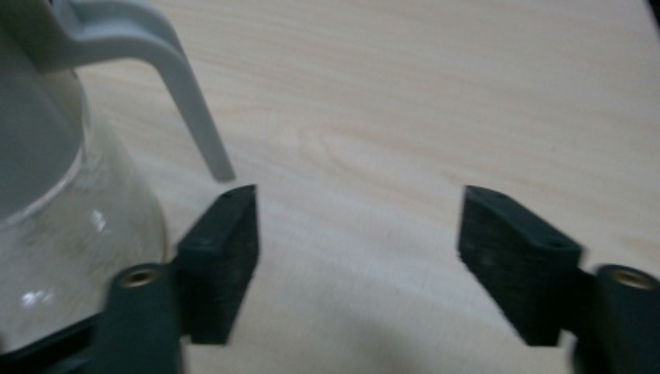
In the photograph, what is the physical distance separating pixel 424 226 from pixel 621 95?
187 millimetres

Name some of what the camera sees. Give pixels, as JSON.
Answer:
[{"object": "pale curved handle", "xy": [168, 75]}]

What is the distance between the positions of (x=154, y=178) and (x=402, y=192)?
124 millimetres

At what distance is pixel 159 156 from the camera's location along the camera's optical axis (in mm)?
176

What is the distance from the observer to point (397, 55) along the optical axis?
24.3 centimetres

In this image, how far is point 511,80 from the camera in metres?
0.23

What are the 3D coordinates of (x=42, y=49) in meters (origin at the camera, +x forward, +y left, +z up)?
(0.082, 0.070, 0.034)

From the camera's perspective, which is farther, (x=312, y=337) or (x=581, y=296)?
(x=312, y=337)

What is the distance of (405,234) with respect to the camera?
0.16 metres

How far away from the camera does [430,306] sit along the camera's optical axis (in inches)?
5.42

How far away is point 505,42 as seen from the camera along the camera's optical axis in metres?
0.26

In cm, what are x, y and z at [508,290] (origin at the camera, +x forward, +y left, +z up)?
(7.8, -4.1, -2.4)

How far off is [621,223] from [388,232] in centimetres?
11.8

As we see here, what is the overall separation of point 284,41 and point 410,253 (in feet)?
0.59

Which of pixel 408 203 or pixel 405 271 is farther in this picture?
pixel 408 203

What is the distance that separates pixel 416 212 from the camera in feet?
0.54

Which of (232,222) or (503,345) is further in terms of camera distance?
(503,345)

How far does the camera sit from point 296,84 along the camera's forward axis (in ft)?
0.71
